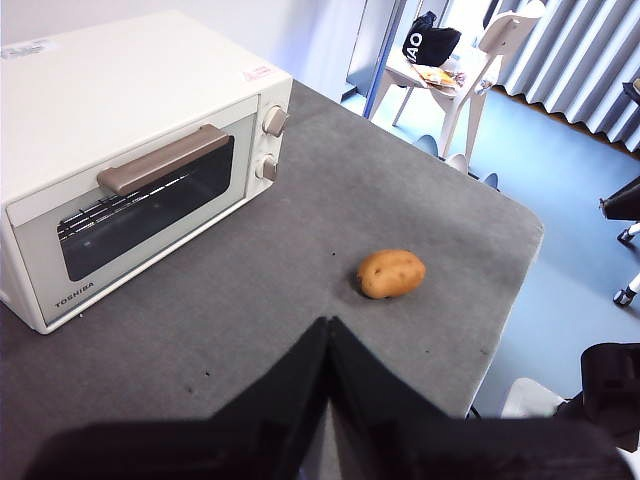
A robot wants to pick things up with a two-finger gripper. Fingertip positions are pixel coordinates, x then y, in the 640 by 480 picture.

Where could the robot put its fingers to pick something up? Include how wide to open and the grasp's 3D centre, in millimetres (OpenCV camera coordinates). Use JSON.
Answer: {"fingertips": [[359, 260], [420, 289]], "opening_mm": 90, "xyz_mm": [84, 47, 610]}

